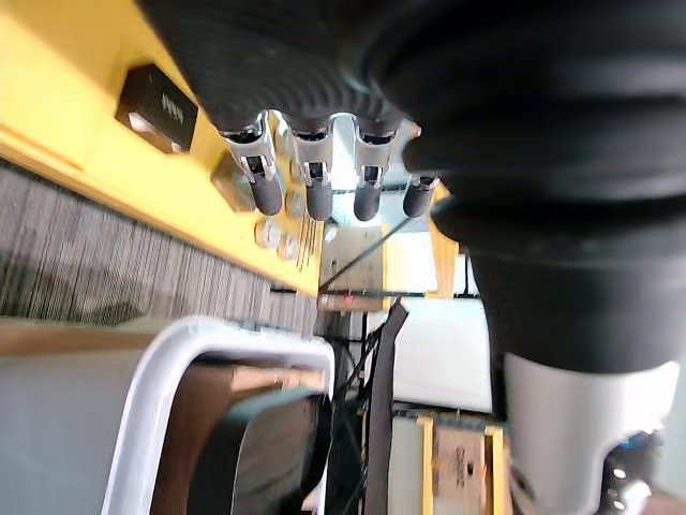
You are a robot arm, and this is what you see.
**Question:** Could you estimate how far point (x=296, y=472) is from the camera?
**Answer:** The camera is 373 mm from point (x=296, y=472).

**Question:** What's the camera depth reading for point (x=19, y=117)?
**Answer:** Close to 364 mm.

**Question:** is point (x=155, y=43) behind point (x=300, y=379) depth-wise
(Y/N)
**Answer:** Y

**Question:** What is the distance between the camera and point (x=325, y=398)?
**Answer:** 455 mm from the camera.

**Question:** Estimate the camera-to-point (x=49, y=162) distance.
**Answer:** Maybe 398 mm.

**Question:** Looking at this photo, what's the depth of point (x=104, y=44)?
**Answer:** Depth: 452 mm.

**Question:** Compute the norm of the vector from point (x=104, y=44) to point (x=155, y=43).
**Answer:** They're about 99 mm apart.

